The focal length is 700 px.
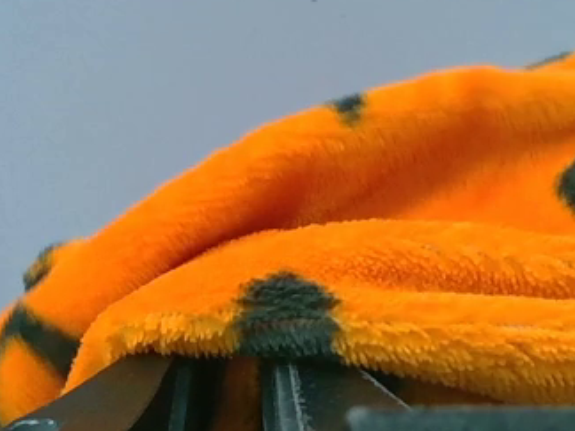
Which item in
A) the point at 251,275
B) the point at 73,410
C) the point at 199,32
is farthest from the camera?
the point at 199,32

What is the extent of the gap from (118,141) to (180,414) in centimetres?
54.4

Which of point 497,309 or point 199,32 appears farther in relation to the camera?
point 199,32

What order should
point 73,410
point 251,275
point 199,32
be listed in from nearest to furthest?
point 73,410
point 251,275
point 199,32

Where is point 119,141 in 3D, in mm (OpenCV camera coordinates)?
(-148, -66, 610)

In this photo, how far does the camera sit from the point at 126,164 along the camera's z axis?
61.9cm

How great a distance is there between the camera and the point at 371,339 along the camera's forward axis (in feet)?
0.321

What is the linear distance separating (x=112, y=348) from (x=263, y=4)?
523mm

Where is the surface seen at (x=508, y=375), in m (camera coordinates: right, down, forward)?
(0.031, 0.023, 0.099)

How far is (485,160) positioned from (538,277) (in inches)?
1.48

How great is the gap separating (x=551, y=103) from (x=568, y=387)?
7.0cm

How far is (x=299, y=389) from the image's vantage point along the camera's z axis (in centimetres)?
8.7

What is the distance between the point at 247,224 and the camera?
0.451 ft

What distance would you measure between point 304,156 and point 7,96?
496mm

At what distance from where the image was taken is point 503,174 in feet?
0.491

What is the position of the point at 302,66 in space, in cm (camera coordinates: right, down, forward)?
(1.3, -13.3, 62.1)

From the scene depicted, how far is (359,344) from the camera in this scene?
0.320 feet

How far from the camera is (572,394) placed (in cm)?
10.0

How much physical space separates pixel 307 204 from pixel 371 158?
1.6cm

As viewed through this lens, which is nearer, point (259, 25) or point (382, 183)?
point (382, 183)

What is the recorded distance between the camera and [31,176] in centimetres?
60.2

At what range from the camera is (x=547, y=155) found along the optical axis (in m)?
0.149
